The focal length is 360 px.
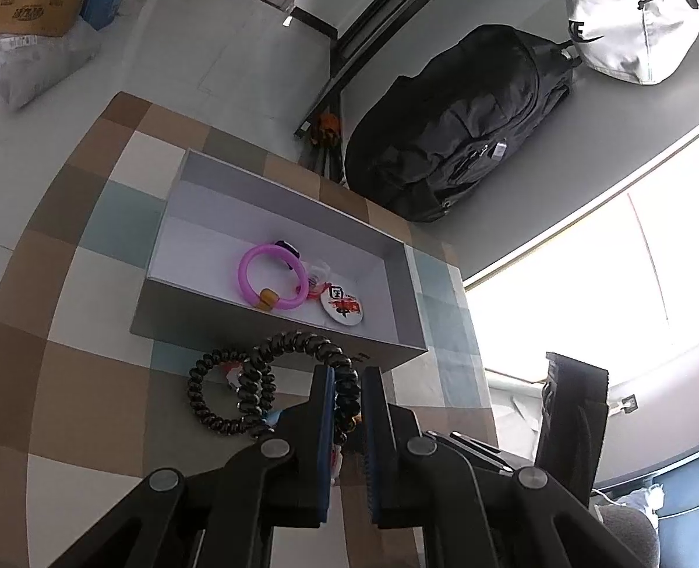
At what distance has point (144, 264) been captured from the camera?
199 millimetres

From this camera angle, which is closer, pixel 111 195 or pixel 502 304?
pixel 111 195

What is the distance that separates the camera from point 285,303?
0.239 m

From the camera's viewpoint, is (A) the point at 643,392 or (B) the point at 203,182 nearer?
(B) the point at 203,182

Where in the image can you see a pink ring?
(272, 275)

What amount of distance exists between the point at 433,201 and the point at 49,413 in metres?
0.556

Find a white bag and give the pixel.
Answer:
[631, 16]

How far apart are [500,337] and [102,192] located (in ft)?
2.656

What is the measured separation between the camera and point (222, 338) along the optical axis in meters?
0.187

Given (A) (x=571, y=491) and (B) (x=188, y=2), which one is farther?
(B) (x=188, y=2)

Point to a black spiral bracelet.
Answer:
[299,342]

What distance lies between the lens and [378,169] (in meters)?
0.600

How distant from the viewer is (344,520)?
0.196 m

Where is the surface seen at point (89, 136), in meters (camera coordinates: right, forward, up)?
(-0.199, 0.205, 0.115)

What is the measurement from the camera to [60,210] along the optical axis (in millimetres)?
170

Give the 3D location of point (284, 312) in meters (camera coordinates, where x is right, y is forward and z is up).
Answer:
(-0.046, 0.252, -0.020)

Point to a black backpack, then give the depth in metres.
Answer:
(462, 126), 0.486 metres

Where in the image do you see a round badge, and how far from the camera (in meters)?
(342,305), 0.284 meters

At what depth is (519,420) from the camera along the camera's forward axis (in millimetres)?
1219

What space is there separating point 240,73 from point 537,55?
3.627 feet

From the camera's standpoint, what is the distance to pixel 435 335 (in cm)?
35.5

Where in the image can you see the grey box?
(406, 301)

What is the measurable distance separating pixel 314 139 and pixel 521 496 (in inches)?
47.15
